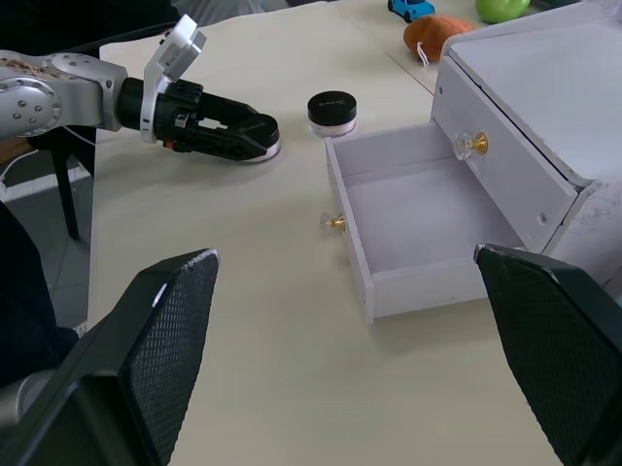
Please identify which of the spot at column 602, row 216 and the spot at column 564, row 425 is nearest the camera.
the spot at column 564, row 425
Give the depth of the spot at column 284, row 164 relative to the camera. Roughly is fine.
~384 mm
Work out how far the spot at column 190, row 325 is from the camera's viewpoint. Roughly is fine.
~82 mm
